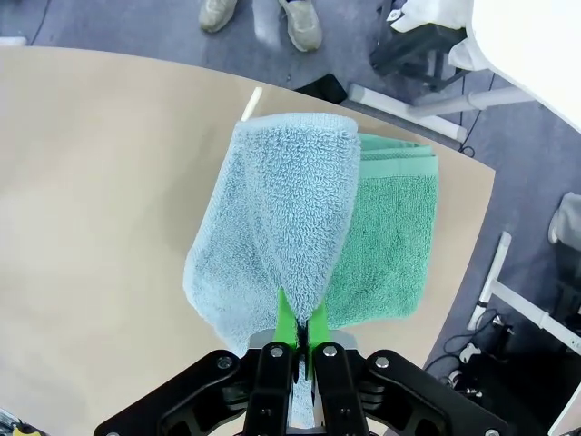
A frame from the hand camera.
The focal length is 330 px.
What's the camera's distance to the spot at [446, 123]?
The spot at [446, 123] appears at a camera distance of 46.0 in.
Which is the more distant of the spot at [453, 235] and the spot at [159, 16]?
Between the spot at [453, 235] and the spot at [159, 16], the more distant from the lens is the spot at [159, 16].
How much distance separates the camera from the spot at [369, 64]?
Relative to the camera, the spot at [369, 64] sits at a depth of 43.7 in.
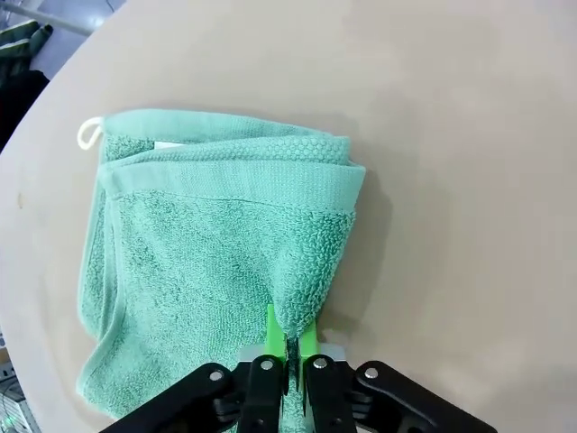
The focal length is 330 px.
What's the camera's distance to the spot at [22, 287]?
The spot at [22, 287] appears at a camera distance of 13.9 in.
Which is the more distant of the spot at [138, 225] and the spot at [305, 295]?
Between the spot at [138, 225] and the spot at [305, 295], the more distant from the lens is the spot at [138, 225].
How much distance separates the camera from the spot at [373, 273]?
Relative to the camera, the spot at [373, 273] sits at a depth of 5.9 in.
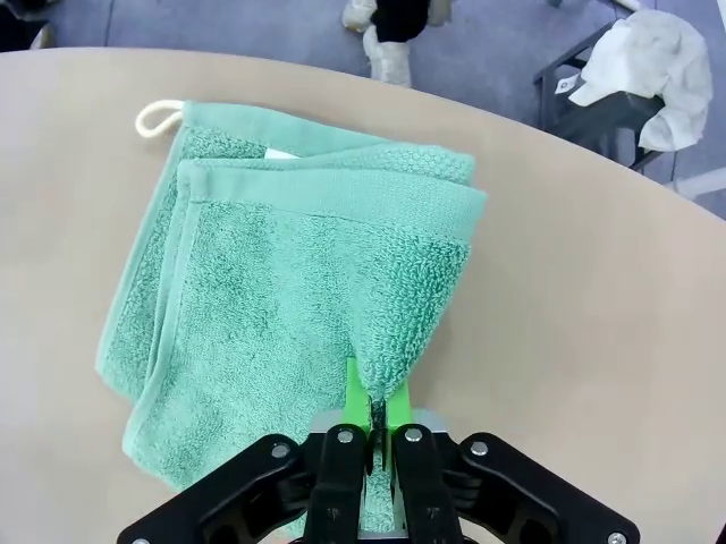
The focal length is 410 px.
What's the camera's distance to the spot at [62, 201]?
The spot at [62, 201] appears at a camera distance of 8.3 in.
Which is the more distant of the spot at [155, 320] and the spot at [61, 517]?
Between the spot at [155, 320] and the spot at [61, 517], the more distant from the lens is the spot at [61, 517].
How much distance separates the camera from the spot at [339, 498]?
Relative to the camera, the spot at [339, 498] sits at a depth of 3.2 in.
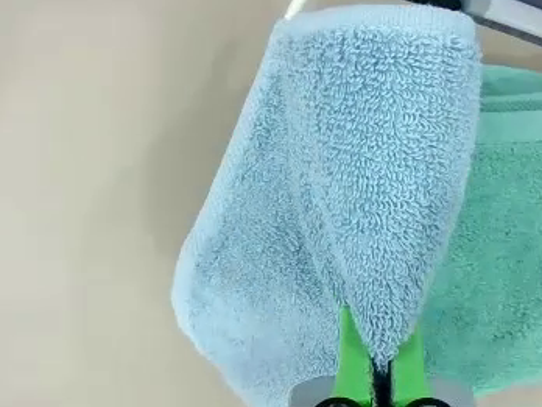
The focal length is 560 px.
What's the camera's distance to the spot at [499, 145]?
The spot at [499, 145] appears at a camera distance of 11.3 in.
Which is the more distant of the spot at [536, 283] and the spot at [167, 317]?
Between the spot at [536, 283] and the spot at [167, 317], the more distant from the lens is the spot at [167, 317].
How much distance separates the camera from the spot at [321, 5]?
Relative to the camera, the spot at [321, 5] sits at a depth of 12.1 in.
